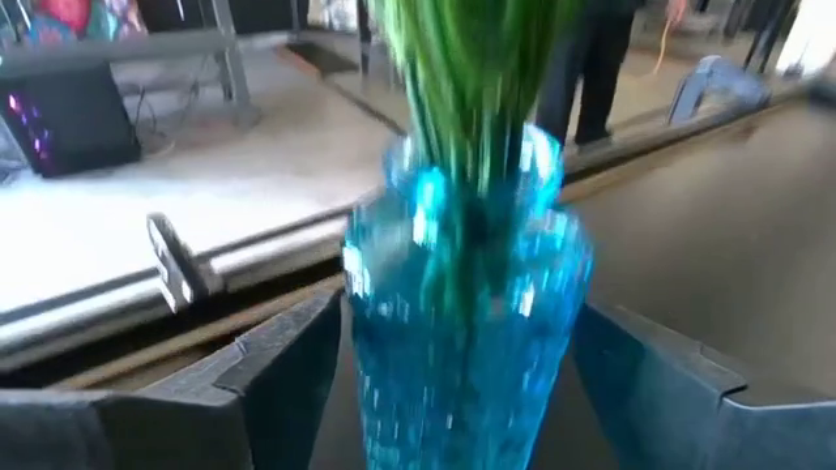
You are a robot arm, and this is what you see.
What's the z-distance of the blue vase from the camera?
[A] 8 centimetres [B] 15 centimetres
Answer: [A] 8 centimetres
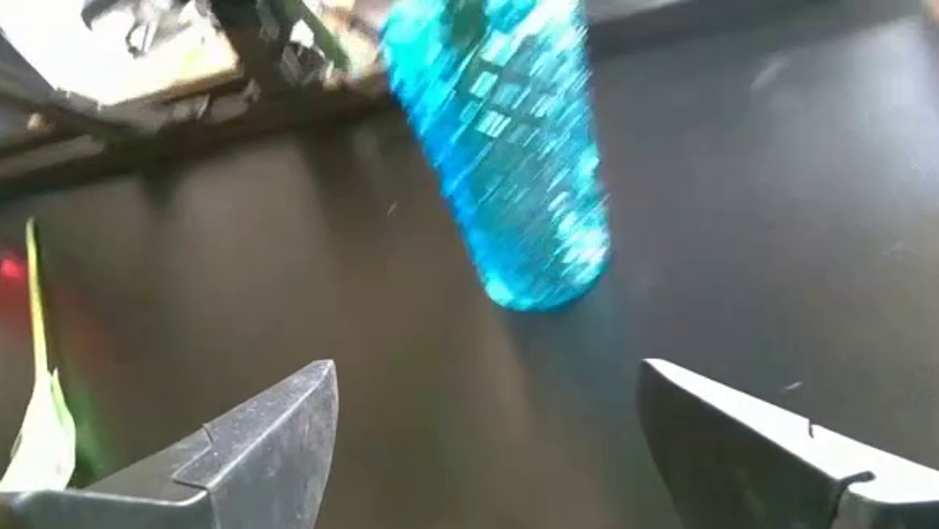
What's the z-distance of the vase from the camera?
[A] 16 centimetres [B] 23 centimetres
Answer: [A] 16 centimetres
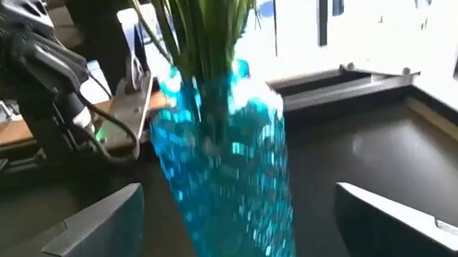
What's the z-distance of the turquoise vase near (229, 191) from the camera?
[A] 7 centimetres [B] 21 centimetres [C] 12 centimetres [D] 37 centimetres
Answer: [C] 12 centimetres
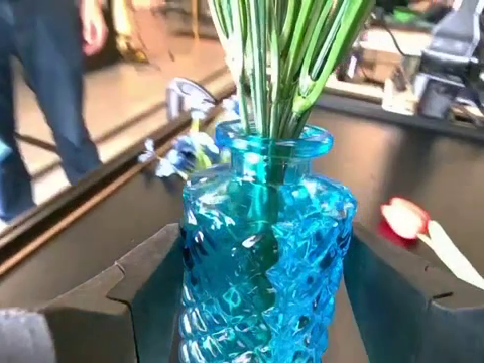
What's the z-distance of the vase near (260, 272) from the camera?
[A] 4 centimetres [B] 18 centimetres [C] 8 centimetres
Answer: [C] 8 centimetres
